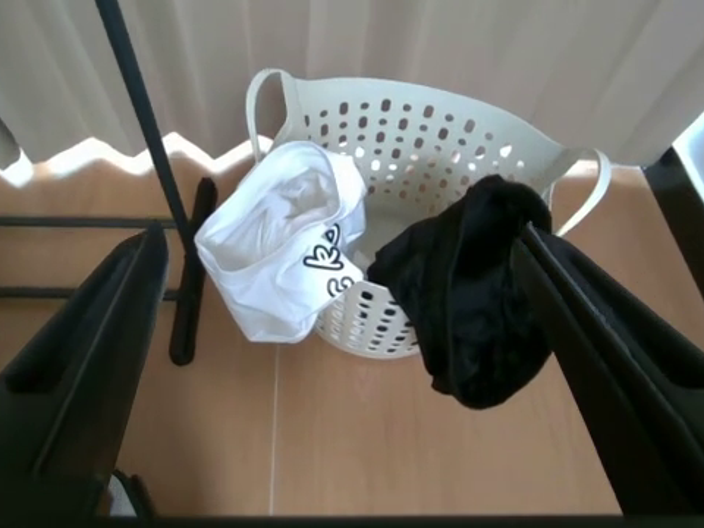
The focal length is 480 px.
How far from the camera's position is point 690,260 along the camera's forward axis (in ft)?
3.460

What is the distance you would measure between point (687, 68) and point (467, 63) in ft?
1.321

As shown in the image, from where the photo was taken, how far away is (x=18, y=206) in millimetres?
948

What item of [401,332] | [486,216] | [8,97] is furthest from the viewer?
[8,97]

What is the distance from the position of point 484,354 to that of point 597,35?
0.637 m

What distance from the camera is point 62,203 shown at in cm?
96.4

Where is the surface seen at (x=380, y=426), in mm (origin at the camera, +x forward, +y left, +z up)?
(795, -45, -268)

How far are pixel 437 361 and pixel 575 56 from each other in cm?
66.2

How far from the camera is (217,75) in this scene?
864mm

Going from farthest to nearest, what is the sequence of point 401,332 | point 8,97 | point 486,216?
point 8,97 → point 401,332 → point 486,216

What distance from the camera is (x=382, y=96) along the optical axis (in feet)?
2.548

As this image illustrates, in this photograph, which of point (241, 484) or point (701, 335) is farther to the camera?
point (701, 335)

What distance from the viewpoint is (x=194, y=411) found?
2.528 feet

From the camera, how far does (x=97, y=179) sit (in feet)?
3.308

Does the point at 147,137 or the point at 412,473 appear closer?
the point at 147,137

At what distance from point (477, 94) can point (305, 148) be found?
50.7 centimetres

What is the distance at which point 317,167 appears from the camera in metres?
0.584

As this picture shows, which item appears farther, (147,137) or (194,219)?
(194,219)

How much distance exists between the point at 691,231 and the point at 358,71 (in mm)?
764

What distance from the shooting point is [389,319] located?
2.096 ft

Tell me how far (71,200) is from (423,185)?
0.737 metres

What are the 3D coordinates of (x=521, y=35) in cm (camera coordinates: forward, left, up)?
(84.8, -28.8, 39.1)

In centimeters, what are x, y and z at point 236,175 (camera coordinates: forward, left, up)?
(104.4, 25.8, 19.7)
